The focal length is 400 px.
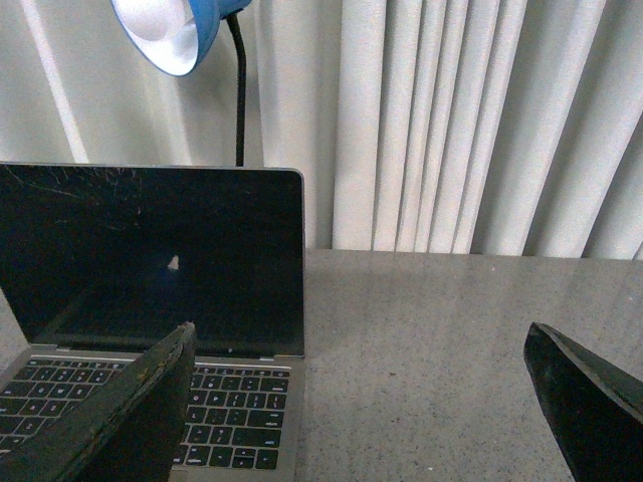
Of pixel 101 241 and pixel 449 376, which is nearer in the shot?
pixel 101 241

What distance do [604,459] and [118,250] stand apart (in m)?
0.378

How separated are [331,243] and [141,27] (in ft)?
1.385

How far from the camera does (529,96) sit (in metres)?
0.519

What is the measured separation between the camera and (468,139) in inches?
20.54

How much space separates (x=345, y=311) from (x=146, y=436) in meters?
0.442

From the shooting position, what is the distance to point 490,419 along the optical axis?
376mm

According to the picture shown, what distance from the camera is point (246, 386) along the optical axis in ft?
1.311

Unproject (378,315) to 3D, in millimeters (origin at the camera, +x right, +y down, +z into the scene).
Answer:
(71, 88, 504)

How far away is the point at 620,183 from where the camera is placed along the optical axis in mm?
569

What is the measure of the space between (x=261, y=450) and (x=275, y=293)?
138mm

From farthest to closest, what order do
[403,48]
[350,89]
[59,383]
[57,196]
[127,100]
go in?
[127,100], [350,89], [403,48], [59,383], [57,196]

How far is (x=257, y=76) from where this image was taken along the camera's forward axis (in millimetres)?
523

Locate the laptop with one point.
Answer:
(150, 301)

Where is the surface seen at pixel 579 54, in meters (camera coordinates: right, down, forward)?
(0.300, -0.223, 0.461)

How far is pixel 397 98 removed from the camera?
1.637 ft

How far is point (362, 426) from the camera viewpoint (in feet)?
1.211

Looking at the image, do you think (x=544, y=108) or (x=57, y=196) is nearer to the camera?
(x=57, y=196)
